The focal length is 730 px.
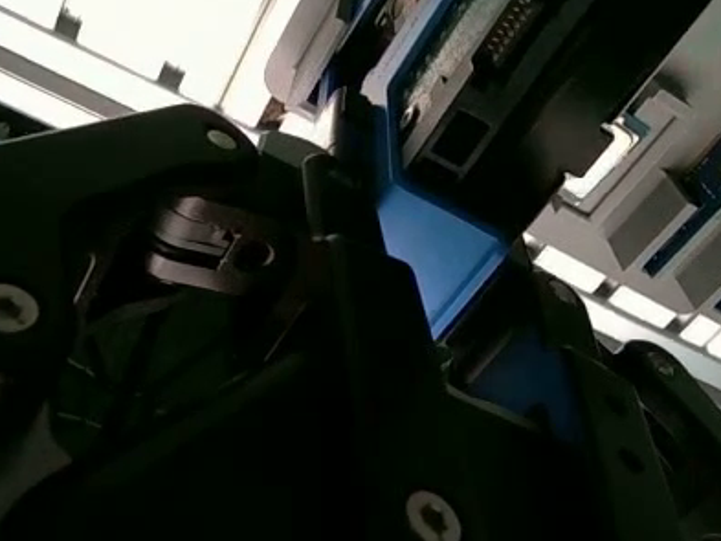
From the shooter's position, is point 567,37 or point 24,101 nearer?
point 567,37

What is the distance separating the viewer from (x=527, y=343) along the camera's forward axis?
0.115 metres

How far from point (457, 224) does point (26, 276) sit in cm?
6.6

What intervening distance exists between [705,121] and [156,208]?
0.746 ft

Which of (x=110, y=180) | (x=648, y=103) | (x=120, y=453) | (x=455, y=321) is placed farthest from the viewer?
(x=648, y=103)

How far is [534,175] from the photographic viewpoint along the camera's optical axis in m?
0.113

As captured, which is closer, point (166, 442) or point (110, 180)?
point (166, 442)

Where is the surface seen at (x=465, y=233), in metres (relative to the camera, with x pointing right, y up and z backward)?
(0.017, 0.006, -0.117)

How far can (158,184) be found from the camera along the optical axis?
0.315 ft

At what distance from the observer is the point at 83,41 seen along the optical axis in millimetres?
255

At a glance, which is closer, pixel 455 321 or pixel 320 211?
pixel 320 211

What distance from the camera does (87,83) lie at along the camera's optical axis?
0.264 meters

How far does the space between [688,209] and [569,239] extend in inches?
1.88

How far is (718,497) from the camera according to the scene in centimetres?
10.4

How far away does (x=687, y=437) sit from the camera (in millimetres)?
112

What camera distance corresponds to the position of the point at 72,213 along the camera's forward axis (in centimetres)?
8.3

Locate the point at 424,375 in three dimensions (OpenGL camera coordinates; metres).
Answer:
(0.007, -0.012, -0.083)

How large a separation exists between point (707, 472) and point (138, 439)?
3.19 inches

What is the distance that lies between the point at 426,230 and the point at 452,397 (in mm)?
35

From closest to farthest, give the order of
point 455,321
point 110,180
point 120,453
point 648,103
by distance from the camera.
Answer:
point 120,453 < point 110,180 < point 455,321 < point 648,103

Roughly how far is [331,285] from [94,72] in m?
0.210

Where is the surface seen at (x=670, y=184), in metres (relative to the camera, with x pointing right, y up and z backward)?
(0.114, 0.032, -0.267)

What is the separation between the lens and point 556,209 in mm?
273
